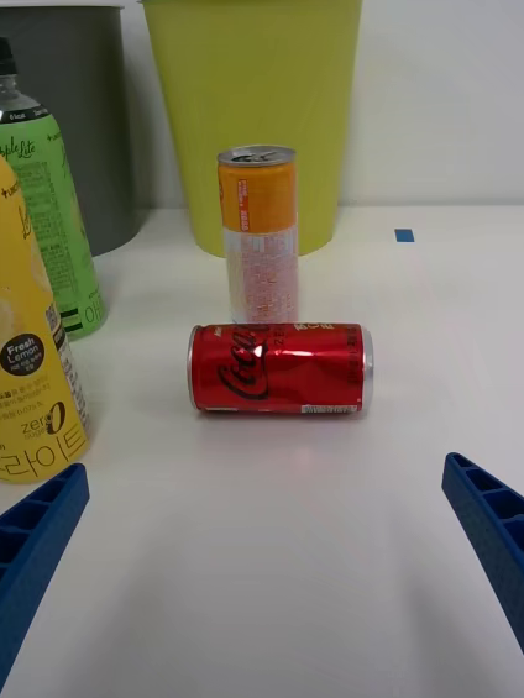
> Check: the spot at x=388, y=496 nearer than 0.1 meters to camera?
no
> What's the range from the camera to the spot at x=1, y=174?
20 centimeters or so.
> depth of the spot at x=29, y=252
About 22 centimeters from the camera.
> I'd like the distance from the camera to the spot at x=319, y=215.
Approximately 48 centimeters.
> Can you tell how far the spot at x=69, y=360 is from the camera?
The camera is 26 centimeters from the spot at x=69, y=360.
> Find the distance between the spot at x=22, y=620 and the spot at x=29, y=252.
The distance is about 16 centimeters.
